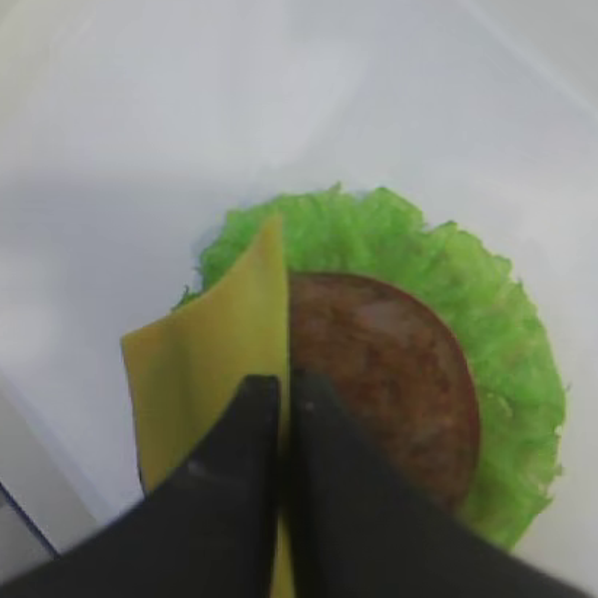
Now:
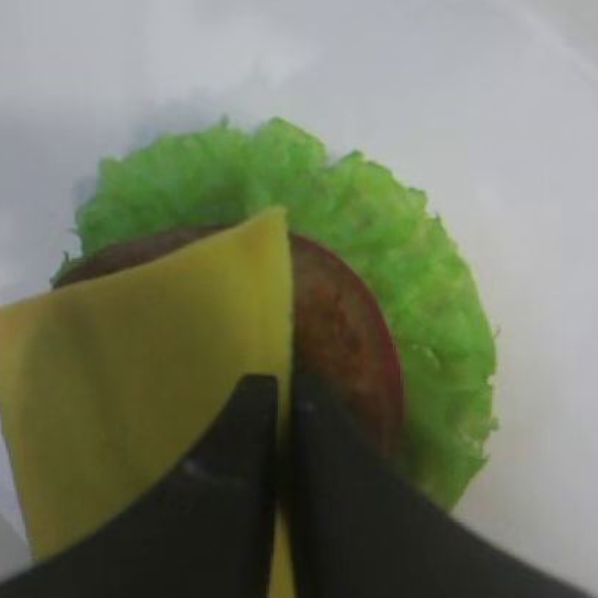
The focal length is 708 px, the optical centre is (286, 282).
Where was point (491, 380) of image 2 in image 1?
[558, 430]
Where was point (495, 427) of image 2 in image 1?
[559, 472]
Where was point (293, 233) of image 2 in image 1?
[389, 283]
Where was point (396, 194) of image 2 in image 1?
[483, 260]
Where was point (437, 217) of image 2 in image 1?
[519, 283]
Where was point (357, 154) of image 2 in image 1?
[452, 224]
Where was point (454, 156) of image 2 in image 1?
[533, 232]
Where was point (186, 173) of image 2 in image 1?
[299, 227]
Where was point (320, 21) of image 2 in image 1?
[422, 108]
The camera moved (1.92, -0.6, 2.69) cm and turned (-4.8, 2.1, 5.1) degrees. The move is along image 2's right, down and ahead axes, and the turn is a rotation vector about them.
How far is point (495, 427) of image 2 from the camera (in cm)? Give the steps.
In image 1: (559, 472)
Lens distortion: small
Without the rotation = (559, 472) rotated by (4.8, -2.1, -5.1) degrees = (538, 385)
Shift in x = 538 - 495 = 43 px
Pixels from centre = 538 - 286 = 252 px
Depth = (focal length * move right - pixels from centre * move ahead) / shift = (708 * 1.92 - 252 * 2.69) / 43 = (1359.36 - 677.88) / 43 = 681.48 / 43 = 15.8 cm
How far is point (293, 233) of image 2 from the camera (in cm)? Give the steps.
In image 1: (389, 283)
Lens distortion: small
Without the rotation = (389, 283) rotated by (4.8, -2.1, -5.1) degrees = (360, 216)
Shift in x = 360 - 293 = 67 px
Pixels from centre = 360 - 286 = 74 px
Depth = (focal length * move right - pixels from centre * move ahead) / shift = (708 * 1.92 - 74 * 2.69) / 67 = (1359.36 - 199.06) / 67 = 1160.3 / 67 = 17.3 cm
